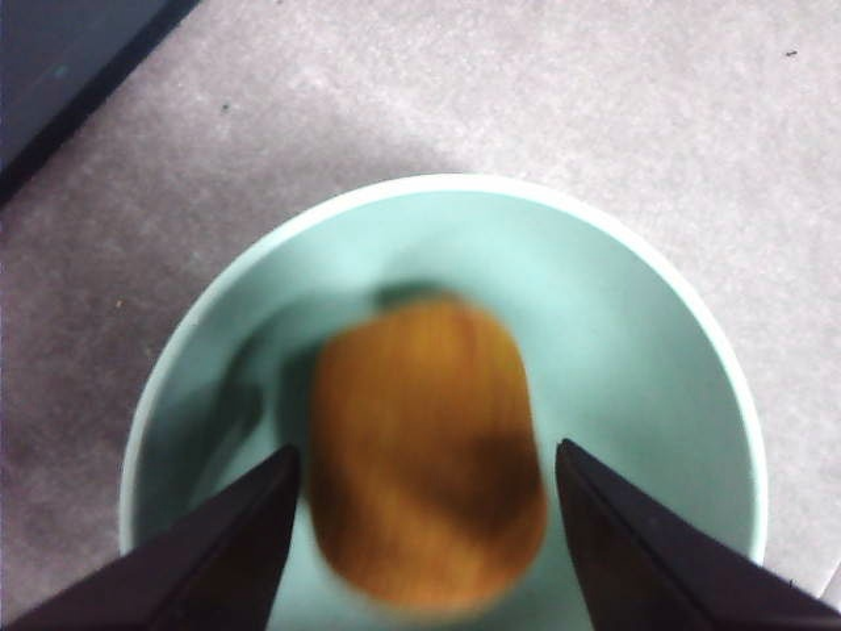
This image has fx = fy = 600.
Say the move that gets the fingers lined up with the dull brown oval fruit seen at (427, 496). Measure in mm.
2 to the left, 2 down

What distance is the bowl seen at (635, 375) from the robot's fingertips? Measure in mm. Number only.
54

